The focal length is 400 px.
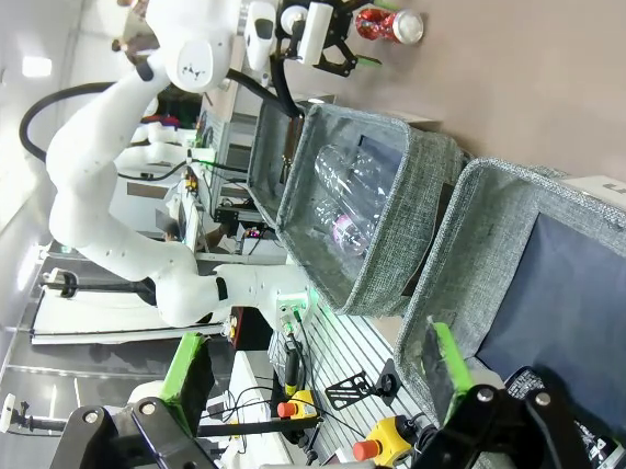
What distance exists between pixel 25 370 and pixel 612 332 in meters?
3.930

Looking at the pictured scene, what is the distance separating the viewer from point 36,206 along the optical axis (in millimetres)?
3742

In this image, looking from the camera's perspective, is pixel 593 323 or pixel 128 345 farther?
pixel 128 345

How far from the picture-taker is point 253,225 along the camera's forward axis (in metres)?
2.538

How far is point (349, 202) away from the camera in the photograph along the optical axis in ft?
2.094

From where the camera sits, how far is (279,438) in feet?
3.153

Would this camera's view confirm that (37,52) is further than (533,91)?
Yes

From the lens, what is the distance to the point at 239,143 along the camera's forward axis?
2634 mm

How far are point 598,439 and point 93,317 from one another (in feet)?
13.308

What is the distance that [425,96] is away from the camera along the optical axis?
48.9 centimetres

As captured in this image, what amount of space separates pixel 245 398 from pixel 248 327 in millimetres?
1184

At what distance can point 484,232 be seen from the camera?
0.358m

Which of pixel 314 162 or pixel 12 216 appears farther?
pixel 12 216

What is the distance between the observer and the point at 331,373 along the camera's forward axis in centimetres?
91.6

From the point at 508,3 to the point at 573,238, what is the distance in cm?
26.9

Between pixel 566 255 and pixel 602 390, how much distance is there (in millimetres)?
120

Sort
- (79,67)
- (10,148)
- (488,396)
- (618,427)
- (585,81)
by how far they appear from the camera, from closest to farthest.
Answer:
1. (488,396)
2. (618,427)
3. (585,81)
4. (10,148)
5. (79,67)

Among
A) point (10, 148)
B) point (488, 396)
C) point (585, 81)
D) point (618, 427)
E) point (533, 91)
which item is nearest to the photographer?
point (488, 396)

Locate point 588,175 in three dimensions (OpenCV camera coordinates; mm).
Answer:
(239, -50, 285)

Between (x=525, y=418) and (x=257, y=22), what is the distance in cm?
48.3

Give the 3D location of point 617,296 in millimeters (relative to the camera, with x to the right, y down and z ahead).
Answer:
(239, 49, 244)

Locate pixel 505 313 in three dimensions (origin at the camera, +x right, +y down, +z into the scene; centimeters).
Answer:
(18.7, 7.7, 34.9)

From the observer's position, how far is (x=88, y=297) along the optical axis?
357.0cm
